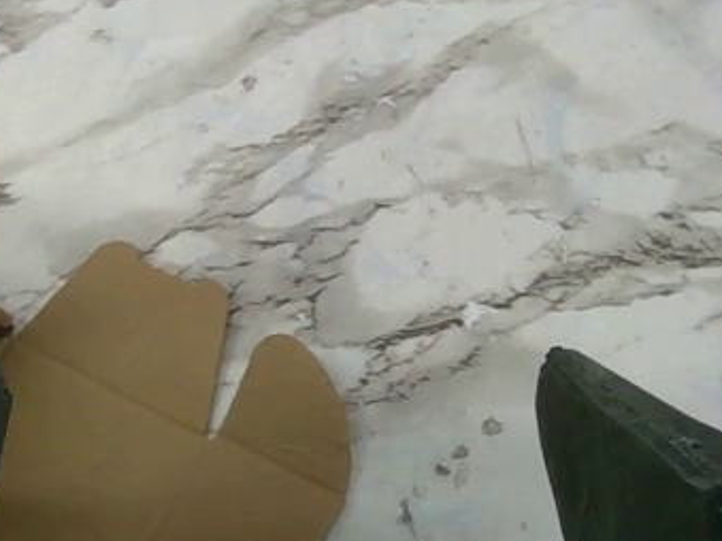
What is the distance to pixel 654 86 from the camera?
0.315 metres

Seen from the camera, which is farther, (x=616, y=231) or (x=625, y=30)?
(x=625, y=30)

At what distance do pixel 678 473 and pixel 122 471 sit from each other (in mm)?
229

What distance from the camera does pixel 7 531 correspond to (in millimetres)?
293

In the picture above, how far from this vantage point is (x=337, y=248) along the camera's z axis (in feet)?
1.032

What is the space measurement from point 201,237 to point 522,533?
0.149 metres

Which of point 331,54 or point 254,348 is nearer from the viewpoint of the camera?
point 254,348

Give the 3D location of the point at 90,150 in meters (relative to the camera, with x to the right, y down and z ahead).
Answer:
(-0.108, -0.048, 0.360)

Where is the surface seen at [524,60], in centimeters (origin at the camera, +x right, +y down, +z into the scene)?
(5.8, -7.5, 33.3)

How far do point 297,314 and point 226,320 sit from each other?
2.5 cm

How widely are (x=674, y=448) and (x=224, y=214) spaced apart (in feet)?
0.812

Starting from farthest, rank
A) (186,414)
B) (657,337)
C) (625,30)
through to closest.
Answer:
(625,30) → (186,414) → (657,337)

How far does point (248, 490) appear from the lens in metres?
0.282

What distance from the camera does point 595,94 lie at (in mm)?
319

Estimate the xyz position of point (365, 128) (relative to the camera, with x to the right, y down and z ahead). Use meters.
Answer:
(0.001, -0.051, 0.335)

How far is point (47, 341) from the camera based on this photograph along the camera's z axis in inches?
12.70

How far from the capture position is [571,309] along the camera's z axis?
0.286m

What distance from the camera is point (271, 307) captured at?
309mm

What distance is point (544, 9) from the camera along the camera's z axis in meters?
0.341

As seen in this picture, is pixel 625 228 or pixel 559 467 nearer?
pixel 559 467

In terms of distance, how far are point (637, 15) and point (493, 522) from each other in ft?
0.603

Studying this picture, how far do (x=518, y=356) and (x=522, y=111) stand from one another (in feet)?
0.297

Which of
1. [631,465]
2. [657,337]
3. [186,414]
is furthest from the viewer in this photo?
[186,414]
